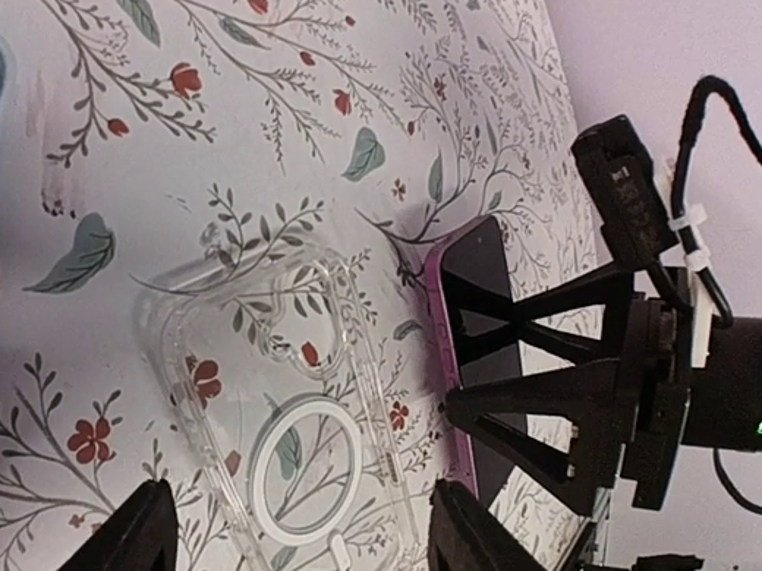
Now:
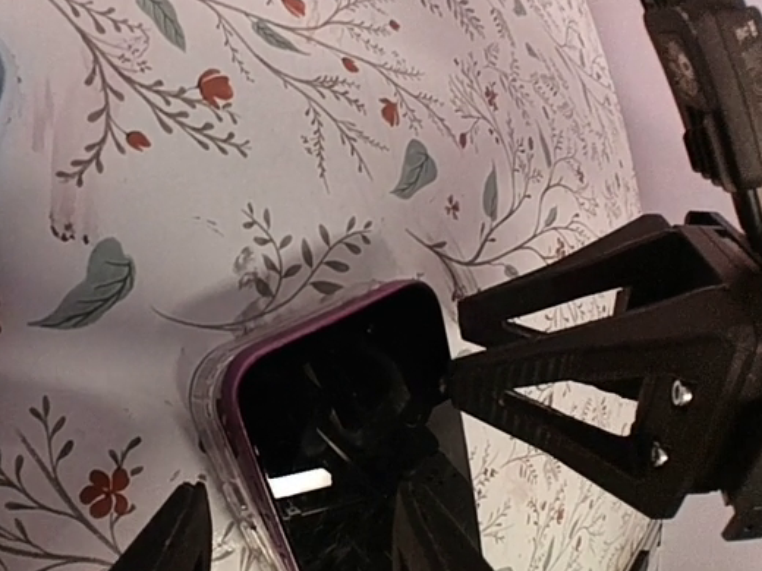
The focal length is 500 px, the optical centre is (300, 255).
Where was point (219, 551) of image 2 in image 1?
[189, 496]
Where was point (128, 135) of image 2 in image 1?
[109, 122]
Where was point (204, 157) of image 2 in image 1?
[175, 142]
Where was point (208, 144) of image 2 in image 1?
[179, 130]
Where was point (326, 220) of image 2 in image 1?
[282, 199]
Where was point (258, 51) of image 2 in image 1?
[224, 46]
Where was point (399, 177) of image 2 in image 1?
[349, 162]
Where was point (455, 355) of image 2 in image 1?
[398, 324]
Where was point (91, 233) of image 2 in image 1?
[77, 209]
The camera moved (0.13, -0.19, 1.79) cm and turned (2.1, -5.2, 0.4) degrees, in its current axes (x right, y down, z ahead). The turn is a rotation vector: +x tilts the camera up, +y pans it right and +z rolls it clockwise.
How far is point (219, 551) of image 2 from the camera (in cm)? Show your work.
Same point in image 1: (189, 496)
Lens distortion: too large to triangulate
Estimated depth: about 11.5 cm
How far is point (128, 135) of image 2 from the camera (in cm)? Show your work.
Same point in image 1: (109, 122)
Lens distortion: too large to triangulate
Estimated depth: about 11.7 cm
